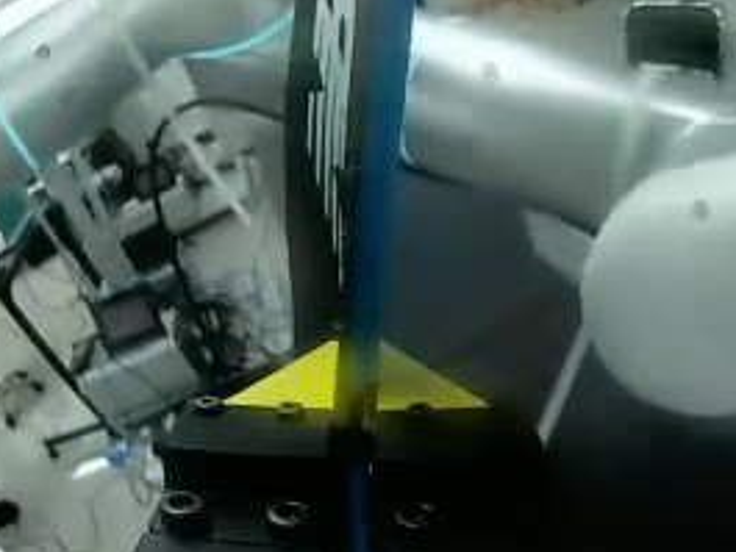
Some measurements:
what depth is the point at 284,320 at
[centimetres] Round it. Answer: 226 centimetres
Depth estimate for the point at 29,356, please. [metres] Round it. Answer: 2.93 metres
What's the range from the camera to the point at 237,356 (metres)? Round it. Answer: 2.15 metres
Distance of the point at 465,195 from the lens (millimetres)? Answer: 1054 millimetres
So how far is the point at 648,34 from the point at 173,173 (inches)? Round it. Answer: 113 inches
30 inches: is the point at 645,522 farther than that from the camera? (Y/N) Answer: N
